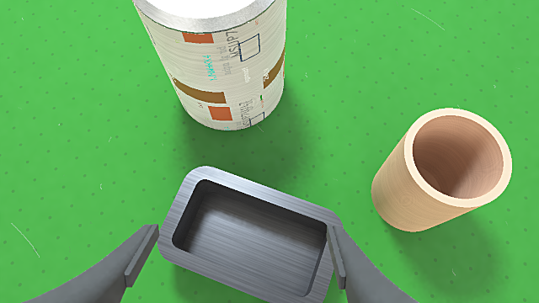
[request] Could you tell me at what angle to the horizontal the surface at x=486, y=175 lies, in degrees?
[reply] 90
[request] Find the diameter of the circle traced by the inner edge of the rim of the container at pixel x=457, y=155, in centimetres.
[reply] 4.1
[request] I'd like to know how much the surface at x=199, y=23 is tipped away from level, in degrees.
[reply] 45
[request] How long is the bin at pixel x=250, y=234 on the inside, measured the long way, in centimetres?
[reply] 7.7
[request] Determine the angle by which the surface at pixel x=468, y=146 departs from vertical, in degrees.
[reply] 0
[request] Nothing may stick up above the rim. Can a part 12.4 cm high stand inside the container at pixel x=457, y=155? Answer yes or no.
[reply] no
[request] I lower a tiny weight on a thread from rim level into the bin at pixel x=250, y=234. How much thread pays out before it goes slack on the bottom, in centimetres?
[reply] 2.7
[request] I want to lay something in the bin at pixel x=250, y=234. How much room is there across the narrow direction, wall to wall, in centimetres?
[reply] 4.0
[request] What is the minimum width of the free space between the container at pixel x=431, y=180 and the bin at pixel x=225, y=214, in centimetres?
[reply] 3.0
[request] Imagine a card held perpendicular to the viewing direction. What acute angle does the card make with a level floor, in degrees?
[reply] 21
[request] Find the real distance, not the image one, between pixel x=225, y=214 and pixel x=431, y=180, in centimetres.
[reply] 13.2
